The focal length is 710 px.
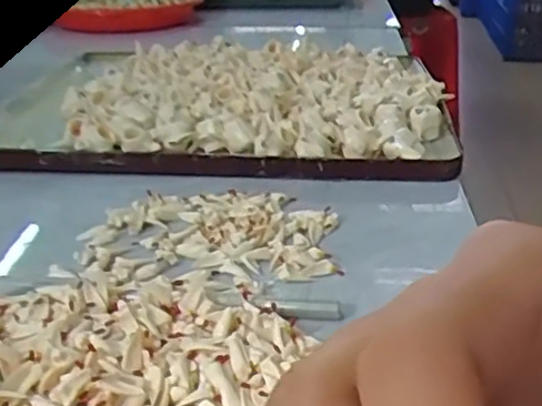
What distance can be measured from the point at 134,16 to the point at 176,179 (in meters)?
0.423

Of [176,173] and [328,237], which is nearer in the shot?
[328,237]

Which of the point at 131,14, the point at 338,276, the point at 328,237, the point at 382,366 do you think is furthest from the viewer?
the point at 131,14

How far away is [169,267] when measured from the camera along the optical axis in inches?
12.42

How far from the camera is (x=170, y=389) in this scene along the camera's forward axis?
0.766ft

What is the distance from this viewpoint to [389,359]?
0.100m

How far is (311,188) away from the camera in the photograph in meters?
0.398

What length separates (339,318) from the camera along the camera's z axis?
0.277m

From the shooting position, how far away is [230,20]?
910 millimetres

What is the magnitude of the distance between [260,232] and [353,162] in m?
0.094

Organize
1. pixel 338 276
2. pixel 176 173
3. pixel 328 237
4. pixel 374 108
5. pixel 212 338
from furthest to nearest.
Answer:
1. pixel 374 108
2. pixel 176 173
3. pixel 328 237
4. pixel 338 276
5. pixel 212 338

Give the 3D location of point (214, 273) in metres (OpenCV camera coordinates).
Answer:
(-0.024, 0.030, 0.309)

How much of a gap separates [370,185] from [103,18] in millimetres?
494

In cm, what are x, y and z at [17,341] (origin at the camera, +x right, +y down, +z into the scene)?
(-9.1, 4.9, 25.7)

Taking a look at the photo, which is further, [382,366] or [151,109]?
[151,109]

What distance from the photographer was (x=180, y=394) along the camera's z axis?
23.0 cm

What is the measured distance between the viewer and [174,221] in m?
0.357

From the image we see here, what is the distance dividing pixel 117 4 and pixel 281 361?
1.998ft

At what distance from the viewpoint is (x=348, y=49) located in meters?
0.560

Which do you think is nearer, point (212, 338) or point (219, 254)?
point (212, 338)

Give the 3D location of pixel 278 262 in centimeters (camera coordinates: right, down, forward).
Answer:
(0.3, 2.6, 31.0)

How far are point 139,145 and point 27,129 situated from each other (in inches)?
4.81
